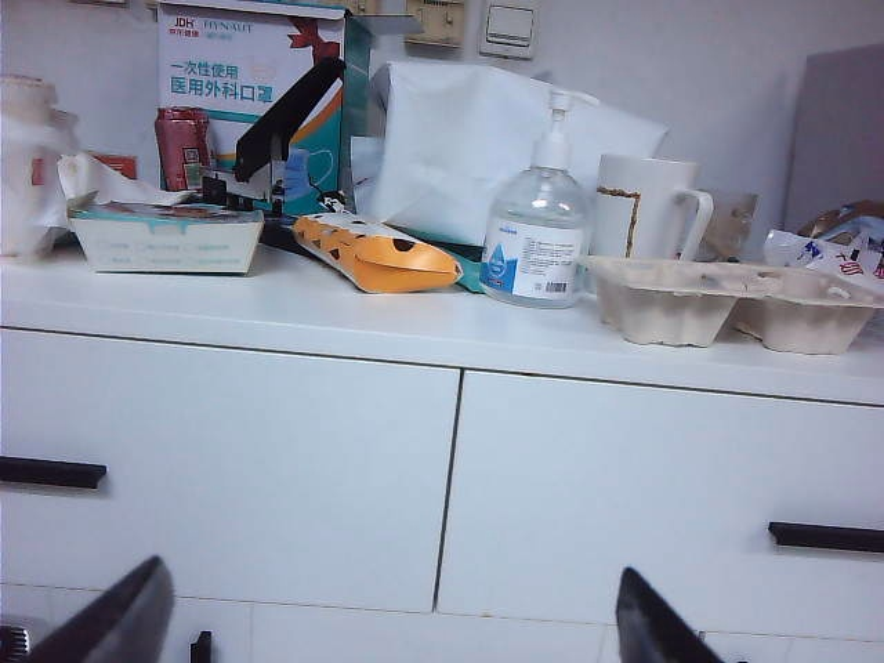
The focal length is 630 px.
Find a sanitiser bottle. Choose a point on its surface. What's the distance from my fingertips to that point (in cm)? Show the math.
Where the fingertips would meet: pixel (391, 574), depth ≈ 9.6 cm
Sanitiser bottle: pixel (536, 234), depth ≈ 48.3 cm
Forward = object depth − fingertip depth = 48.3 − 9.6 = 38.7 cm
Right of the fingertips ≈ 7.6 cm
Down from the fingertips ≈ -11.1 cm
Distance = √(forward² + right² + down²) = √(38.7² + 7.6² + (-11.1)²) = 41.0 cm
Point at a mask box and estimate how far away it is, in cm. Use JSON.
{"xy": [242, 69], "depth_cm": 78.9}
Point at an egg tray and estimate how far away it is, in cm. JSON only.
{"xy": [725, 297], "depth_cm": 42.3}
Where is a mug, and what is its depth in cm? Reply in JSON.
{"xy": [647, 209], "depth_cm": 53.2}
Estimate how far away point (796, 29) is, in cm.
98.3
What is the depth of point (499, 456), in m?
0.43
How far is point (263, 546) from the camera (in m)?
0.44
